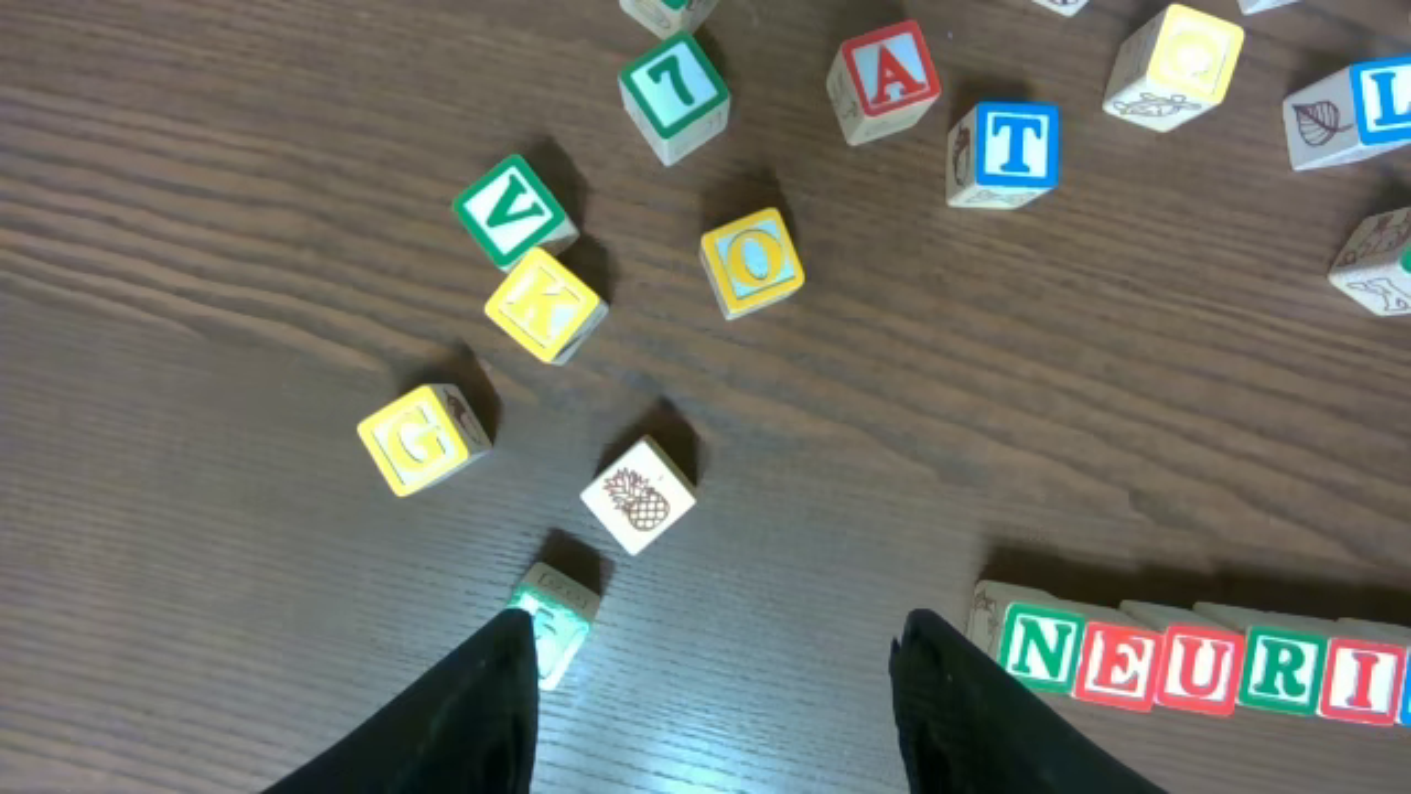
Teleop here, how wide is the pineapple block at (x=640, y=497) so I can set the jaws? I need it in m.
About 0.033 m

distance from camera to the pineapple block at (x=640, y=497)? I need it in m.
About 0.252 m

Determine the physical width of the plain yellowish cube at (x=545, y=307). I need it in m.
About 0.034 m

What's the camera depth reading for the plain yellowish cube at (x=545, y=307)? I need it in m.
About 0.250 m

